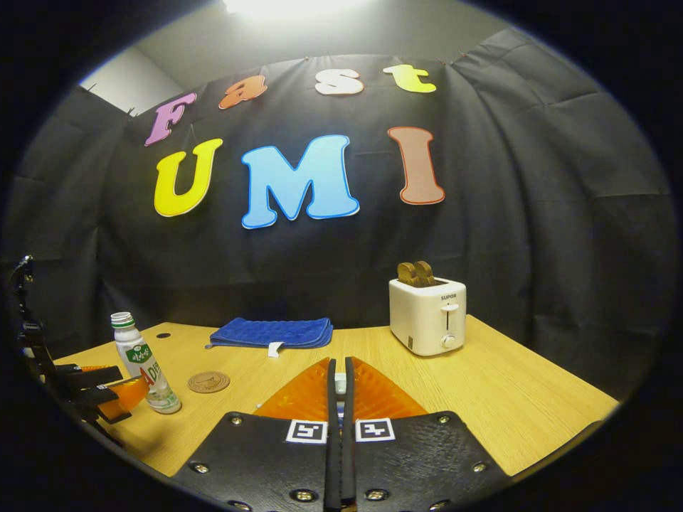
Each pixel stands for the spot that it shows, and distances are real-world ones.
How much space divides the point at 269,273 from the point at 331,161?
42.9cm

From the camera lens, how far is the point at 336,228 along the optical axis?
25.50 inches

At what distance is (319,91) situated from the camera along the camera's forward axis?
661 millimetres

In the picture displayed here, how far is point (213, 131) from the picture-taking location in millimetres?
659

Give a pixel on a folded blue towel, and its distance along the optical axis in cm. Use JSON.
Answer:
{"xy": [271, 331], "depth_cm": 56.9}

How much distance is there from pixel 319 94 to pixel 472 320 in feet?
3.35

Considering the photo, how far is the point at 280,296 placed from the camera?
66.0cm

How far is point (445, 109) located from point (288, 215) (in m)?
0.78

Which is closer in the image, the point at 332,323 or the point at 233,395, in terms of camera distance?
the point at 233,395

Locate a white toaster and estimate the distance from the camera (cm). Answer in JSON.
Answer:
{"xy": [427, 315], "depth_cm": 39.2}

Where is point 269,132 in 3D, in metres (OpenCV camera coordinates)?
(-0.245, -0.492, 0.657)

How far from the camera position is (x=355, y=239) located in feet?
2.13

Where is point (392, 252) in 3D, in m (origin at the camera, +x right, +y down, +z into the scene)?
(0.149, -0.011, 0.656)

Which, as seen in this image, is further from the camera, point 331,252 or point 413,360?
point 331,252

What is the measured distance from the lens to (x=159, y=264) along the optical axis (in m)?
0.65

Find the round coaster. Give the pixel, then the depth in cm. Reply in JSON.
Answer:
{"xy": [209, 381], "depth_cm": 31.6}

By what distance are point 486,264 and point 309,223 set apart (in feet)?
1.83

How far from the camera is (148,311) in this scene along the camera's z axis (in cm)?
63.9

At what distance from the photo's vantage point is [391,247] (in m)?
0.66
